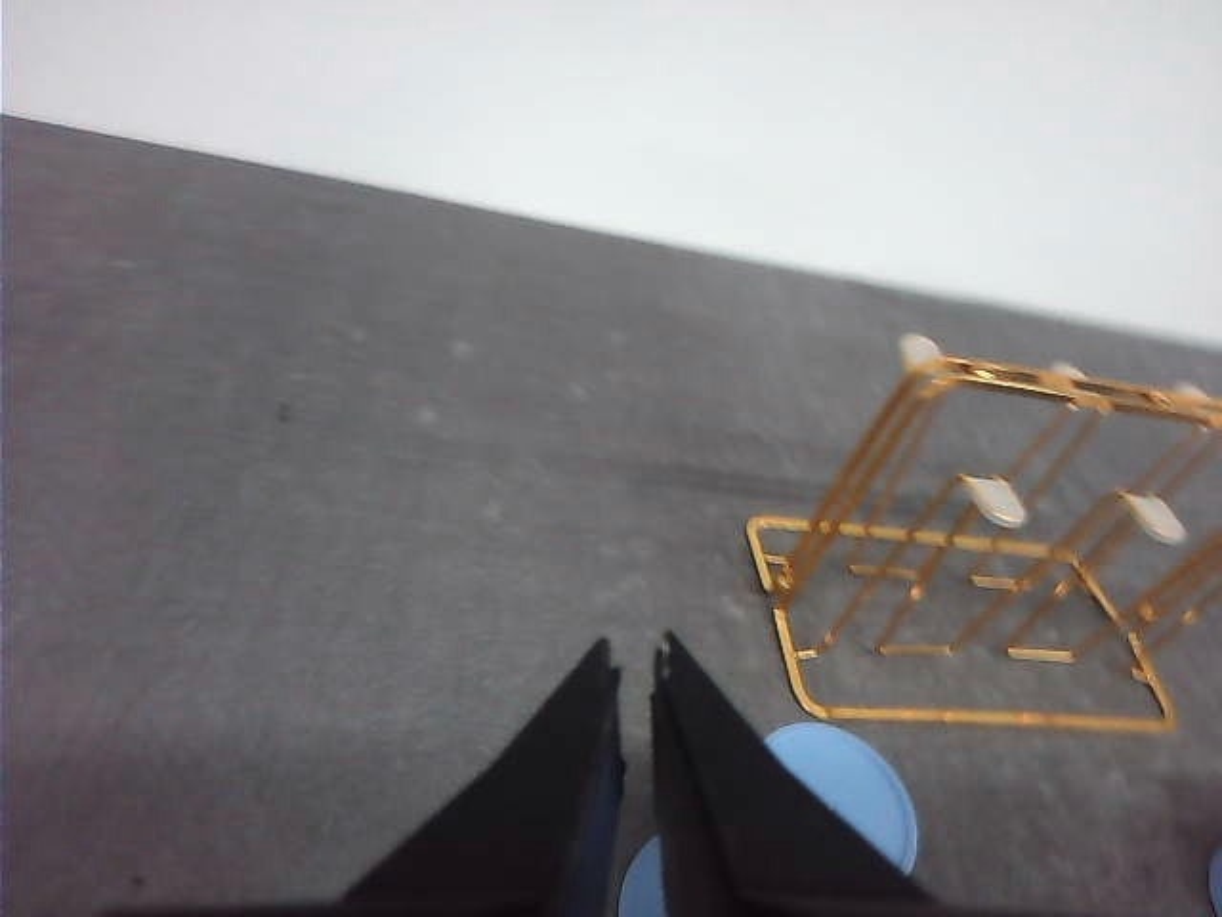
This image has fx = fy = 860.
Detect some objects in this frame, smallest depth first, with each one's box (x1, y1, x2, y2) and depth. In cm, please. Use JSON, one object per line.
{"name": "blue round coaster", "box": [619, 722, 918, 917], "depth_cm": 28.3}
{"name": "gold metal wire rack", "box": [747, 334, 1222, 732], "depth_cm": 53.2}

